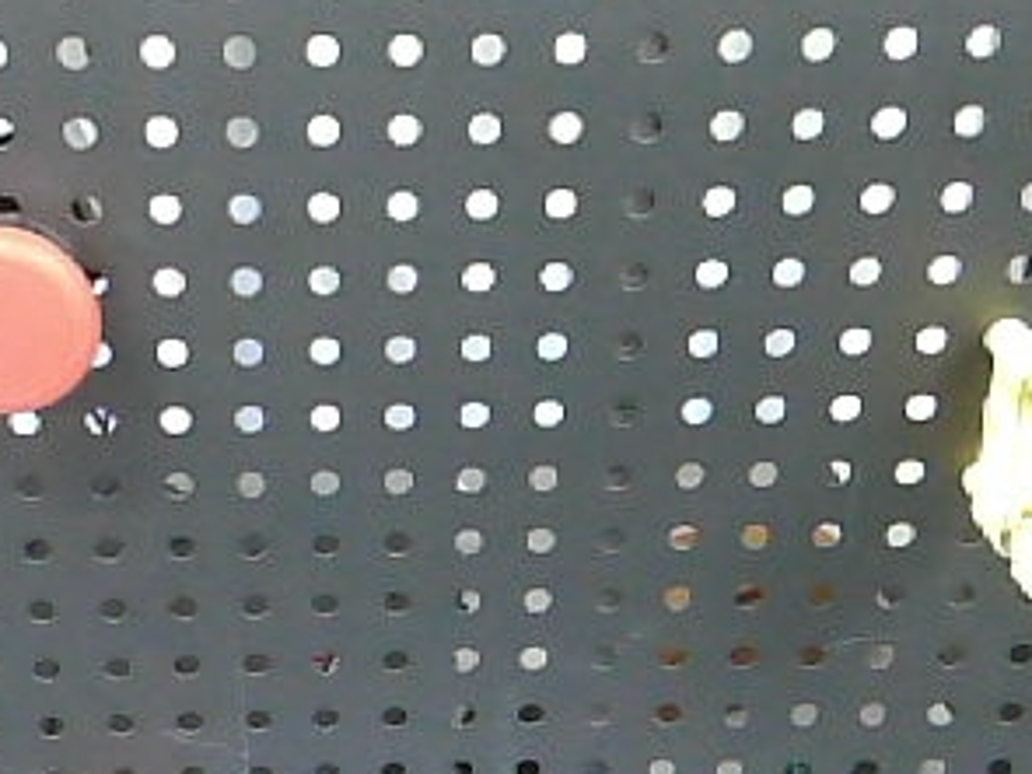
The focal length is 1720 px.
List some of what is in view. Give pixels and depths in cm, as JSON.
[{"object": "black perforated pegboard", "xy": [502, 429], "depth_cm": 36.6}]
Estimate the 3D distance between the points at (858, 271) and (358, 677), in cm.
14.2
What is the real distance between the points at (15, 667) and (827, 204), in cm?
20.2
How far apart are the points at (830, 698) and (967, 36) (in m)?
0.15
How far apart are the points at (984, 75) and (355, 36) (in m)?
0.12
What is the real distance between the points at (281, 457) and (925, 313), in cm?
13.8
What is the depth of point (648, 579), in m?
0.38
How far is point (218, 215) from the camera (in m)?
0.34
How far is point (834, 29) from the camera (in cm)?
32.9
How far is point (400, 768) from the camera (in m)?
0.41
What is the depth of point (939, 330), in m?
0.36
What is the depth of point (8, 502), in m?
0.37
